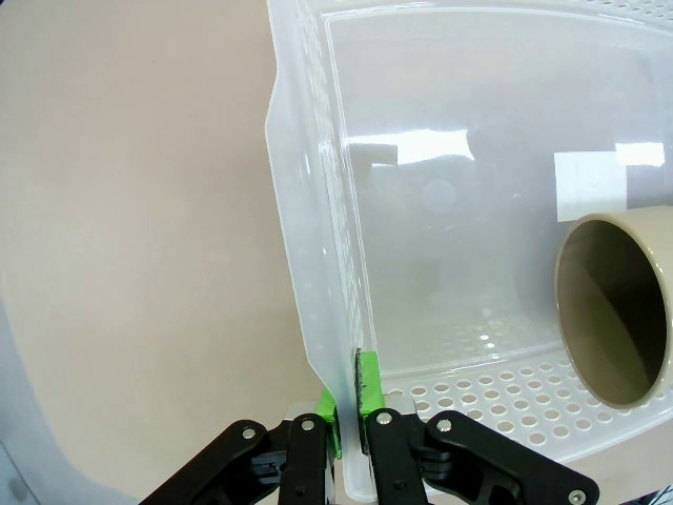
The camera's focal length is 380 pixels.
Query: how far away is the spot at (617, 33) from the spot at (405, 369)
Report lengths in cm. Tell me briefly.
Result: About 24.4 cm apart.
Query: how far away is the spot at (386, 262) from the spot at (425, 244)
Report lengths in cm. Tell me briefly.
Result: About 2.3 cm apart.
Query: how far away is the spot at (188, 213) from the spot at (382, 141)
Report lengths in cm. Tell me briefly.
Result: About 13.0 cm apart.
